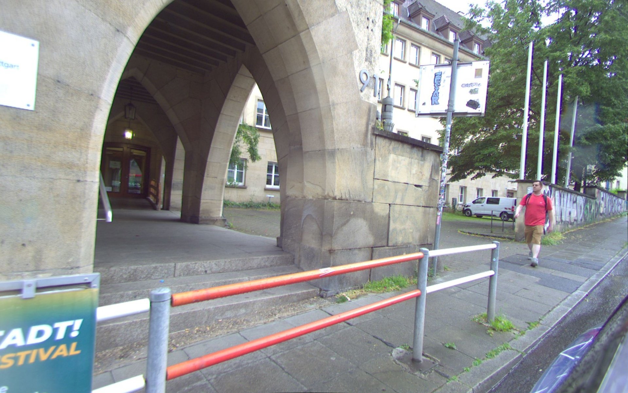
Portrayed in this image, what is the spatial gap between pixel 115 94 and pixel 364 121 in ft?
9.51

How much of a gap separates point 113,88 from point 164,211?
846 centimetres

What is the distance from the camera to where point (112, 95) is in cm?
287

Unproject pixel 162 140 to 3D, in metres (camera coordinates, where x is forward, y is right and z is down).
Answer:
(11.65, -5.30, -1.82)

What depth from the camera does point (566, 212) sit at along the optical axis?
1197 cm

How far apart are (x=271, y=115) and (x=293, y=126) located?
95 centimetres

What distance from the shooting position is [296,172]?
475 centimetres

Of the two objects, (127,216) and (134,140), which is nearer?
(127,216)

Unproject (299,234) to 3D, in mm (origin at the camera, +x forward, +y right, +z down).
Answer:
(4602, -146, 571)

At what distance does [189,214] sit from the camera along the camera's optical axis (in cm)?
790

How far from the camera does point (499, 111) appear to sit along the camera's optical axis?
56.4 ft

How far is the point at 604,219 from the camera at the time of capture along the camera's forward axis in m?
17.3

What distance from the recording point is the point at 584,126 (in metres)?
15.0

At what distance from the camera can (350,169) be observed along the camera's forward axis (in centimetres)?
425

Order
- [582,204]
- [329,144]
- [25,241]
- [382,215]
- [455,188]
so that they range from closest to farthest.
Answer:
1. [25,241]
2. [329,144]
3. [382,215]
4. [582,204]
5. [455,188]

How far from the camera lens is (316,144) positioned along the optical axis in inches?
166

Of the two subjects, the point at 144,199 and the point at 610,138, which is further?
the point at 610,138

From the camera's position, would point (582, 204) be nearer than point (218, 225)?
No

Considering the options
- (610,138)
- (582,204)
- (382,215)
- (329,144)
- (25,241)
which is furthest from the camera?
(610,138)

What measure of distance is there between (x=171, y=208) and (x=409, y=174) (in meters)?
9.20

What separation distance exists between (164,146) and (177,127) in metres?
4.06

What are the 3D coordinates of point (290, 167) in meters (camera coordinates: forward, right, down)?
(4.86, -0.28, -0.36)

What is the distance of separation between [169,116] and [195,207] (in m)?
2.30
